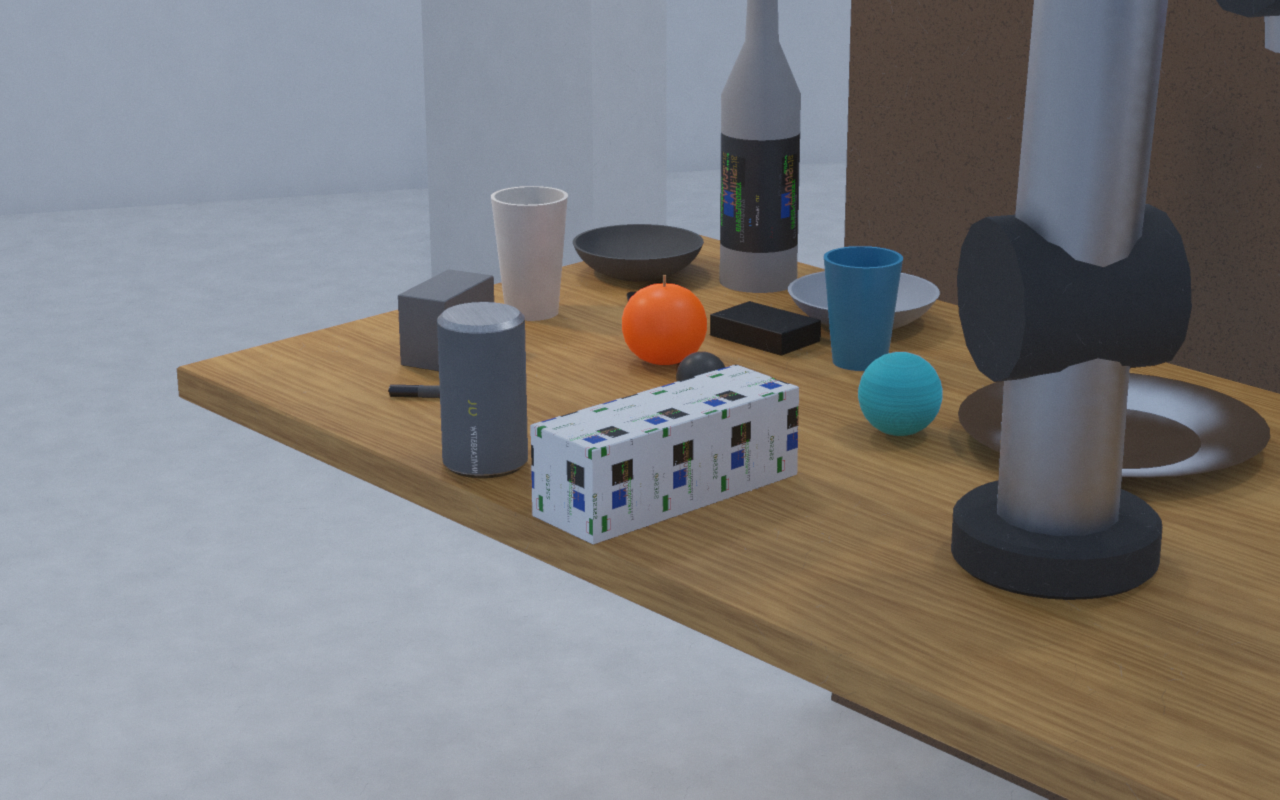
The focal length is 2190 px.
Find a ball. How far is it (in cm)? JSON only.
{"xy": [900, 393], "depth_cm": 170.5}
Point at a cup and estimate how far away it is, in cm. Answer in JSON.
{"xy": [861, 303], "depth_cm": 186.5}
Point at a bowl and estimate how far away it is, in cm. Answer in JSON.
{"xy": [638, 250], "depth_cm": 221.4}
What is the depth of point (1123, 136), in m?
1.37
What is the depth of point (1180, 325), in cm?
142.2
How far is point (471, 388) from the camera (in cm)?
163.4
